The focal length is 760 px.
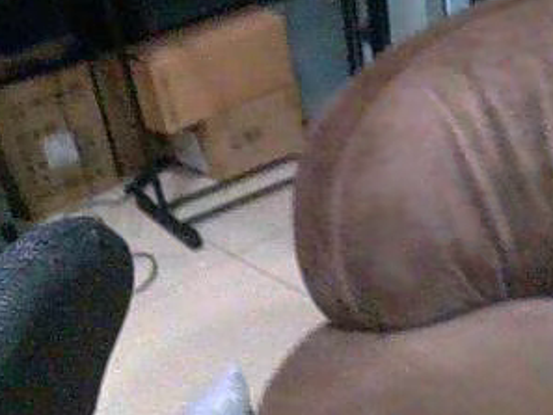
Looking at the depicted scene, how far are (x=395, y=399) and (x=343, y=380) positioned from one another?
0.075 meters

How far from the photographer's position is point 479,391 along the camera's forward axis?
71.3 cm

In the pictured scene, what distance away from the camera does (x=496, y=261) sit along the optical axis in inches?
33.87

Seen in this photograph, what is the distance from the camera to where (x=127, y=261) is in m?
0.098

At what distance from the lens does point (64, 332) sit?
0.259 ft

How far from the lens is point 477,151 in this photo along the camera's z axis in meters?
0.830

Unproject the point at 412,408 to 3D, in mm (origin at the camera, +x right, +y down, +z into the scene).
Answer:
(129, 191, 712)

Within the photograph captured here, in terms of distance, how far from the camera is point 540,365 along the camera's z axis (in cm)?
73.8

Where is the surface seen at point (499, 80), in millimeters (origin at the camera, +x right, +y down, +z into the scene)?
(248, -140, 830)

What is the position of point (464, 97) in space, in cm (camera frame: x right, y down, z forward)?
(20.8, -12.1, 82.9)

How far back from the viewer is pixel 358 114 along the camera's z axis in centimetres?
83.5

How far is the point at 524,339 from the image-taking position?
2.609ft

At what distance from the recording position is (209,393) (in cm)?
86.8
